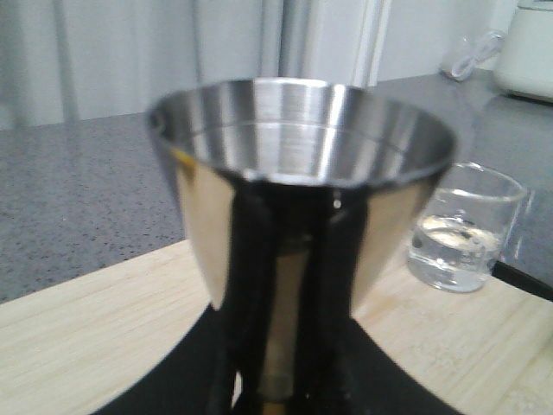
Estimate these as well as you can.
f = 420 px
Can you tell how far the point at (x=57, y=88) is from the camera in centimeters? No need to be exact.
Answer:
50 centimetres
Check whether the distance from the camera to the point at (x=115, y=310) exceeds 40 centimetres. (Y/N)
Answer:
N
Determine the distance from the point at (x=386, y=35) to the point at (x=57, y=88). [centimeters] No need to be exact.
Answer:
63 centimetres
